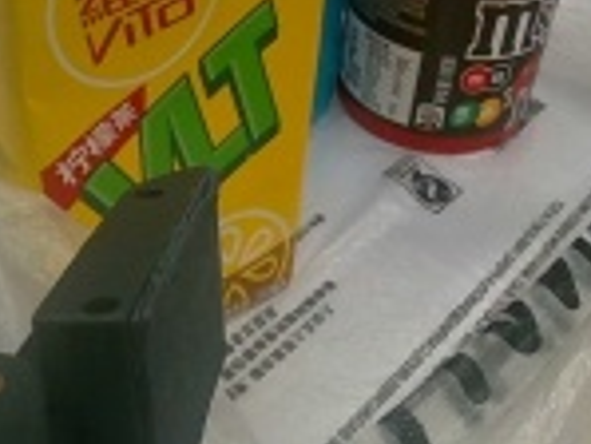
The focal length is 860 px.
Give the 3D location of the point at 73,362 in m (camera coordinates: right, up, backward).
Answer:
(-0.020, -0.013, -0.078)

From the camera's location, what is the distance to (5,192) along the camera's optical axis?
14.8 centimetres

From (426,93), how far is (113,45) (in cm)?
12.9

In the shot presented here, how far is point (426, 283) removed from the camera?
231 millimetres

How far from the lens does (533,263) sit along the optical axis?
0.239 metres

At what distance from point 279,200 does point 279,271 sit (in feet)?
0.081

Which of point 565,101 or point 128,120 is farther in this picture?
point 565,101

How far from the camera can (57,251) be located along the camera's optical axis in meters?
0.148

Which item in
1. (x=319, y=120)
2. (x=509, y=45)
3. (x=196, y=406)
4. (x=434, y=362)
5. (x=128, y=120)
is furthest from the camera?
(x=319, y=120)

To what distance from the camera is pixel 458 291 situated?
0.230 m

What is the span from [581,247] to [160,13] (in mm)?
108

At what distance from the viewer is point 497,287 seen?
232 mm

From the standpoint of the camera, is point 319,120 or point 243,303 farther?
point 319,120

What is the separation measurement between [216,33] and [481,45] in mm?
107

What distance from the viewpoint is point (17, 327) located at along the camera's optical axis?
0.452 feet

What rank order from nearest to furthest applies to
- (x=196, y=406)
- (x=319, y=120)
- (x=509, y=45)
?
(x=196, y=406)
(x=509, y=45)
(x=319, y=120)

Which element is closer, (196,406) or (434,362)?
(196,406)

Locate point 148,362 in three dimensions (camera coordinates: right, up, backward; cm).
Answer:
(-1.3, -1.3, -7.9)

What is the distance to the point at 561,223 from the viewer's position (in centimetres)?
25.2

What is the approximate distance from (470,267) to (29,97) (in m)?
0.134

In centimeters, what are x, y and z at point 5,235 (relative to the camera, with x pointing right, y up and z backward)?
(-4.6, -0.2, -14.2)

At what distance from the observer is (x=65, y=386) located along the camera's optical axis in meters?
0.079
